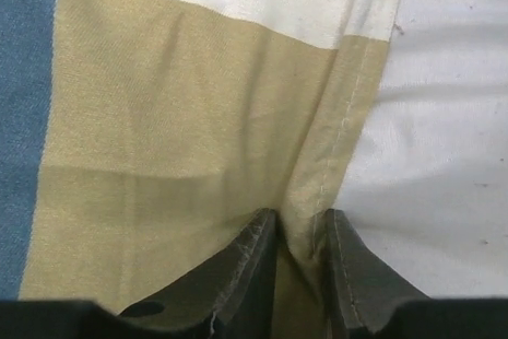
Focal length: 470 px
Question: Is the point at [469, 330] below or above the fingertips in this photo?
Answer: below

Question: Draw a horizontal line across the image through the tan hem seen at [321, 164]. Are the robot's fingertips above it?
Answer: no

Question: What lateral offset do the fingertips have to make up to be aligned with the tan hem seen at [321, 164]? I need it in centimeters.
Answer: right by 0.6

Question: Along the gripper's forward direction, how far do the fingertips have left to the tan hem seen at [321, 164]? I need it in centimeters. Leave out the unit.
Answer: 0.6

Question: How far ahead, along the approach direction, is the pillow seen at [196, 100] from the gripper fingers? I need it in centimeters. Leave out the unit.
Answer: 2.1

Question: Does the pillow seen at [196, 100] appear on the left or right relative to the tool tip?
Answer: left

